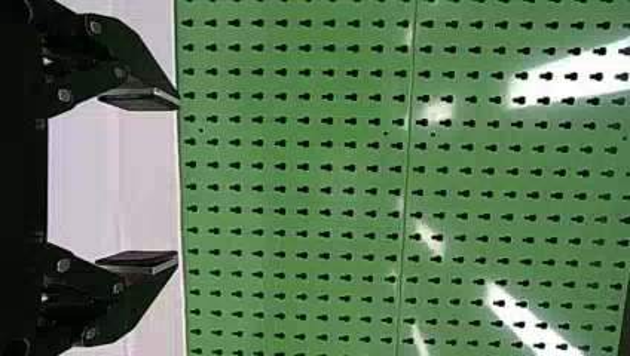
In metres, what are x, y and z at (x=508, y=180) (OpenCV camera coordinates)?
(0.385, -0.002, 0.639)

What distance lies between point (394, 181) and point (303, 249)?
0.797 ft

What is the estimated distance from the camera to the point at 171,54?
2.147ft

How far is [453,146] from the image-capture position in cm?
63.8

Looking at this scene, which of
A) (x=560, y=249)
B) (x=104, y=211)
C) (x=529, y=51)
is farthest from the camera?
(x=560, y=249)

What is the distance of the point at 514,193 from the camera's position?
25.62 inches

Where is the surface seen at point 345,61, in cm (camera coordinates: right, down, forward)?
(5.7, -23.6, 63.1)

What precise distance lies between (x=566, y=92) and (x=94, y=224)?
2.713 ft

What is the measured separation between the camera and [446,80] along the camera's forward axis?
60.1cm

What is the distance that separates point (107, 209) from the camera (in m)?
0.476

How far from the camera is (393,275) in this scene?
0.691 m

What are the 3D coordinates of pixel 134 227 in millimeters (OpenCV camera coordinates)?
(-311, 80, 545)

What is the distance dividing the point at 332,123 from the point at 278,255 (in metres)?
0.312

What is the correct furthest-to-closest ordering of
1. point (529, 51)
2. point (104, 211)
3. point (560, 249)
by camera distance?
1. point (560, 249)
2. point (529, 51)
3. point (104, 211)

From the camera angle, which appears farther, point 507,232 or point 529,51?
point 507,232

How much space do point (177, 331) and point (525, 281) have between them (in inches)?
30.11

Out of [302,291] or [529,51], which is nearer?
[529,51]

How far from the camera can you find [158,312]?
656 millimetres

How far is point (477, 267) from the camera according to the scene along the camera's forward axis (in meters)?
0.672

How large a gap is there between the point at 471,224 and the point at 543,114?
9.79 inches

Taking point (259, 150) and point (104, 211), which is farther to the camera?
point (259, 150)

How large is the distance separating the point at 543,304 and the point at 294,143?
2.077 feet

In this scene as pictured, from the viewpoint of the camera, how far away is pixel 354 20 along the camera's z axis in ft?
2.013
